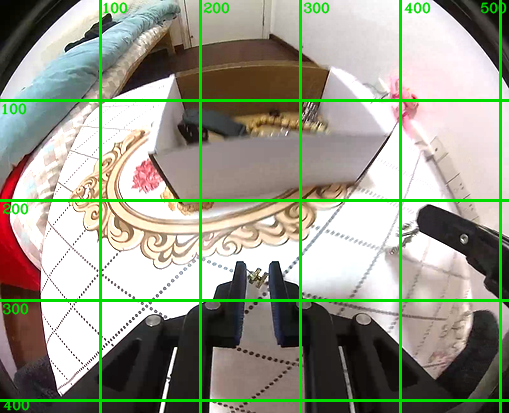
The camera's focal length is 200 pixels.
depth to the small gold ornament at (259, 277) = 0.14 m
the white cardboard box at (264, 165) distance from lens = 0.14 m
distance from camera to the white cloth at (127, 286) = 0.14 m
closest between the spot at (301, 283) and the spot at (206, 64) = The spot at (301, 283)
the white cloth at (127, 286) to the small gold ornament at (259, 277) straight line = 0.12 m
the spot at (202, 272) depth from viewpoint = 0.15 m
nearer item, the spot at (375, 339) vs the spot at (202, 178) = The spot at (375, 339)
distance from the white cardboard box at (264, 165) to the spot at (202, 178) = 0.05 m
